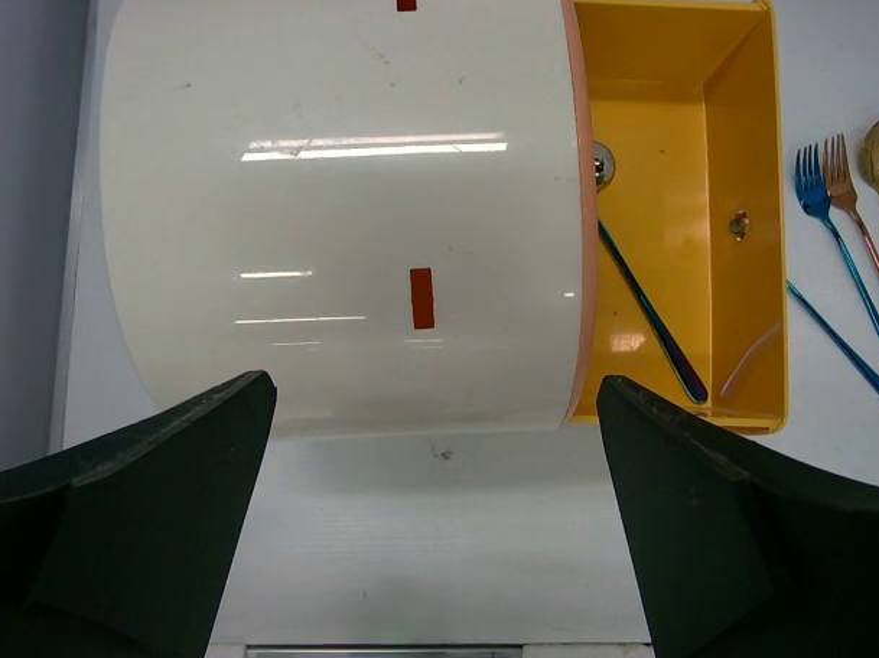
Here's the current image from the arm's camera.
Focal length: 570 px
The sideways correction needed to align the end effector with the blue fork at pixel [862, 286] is 32.9cm to the right.
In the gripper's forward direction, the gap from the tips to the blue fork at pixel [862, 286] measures 22.4cm.
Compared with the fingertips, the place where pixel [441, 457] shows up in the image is lower.
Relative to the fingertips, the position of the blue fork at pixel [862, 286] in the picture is higher.
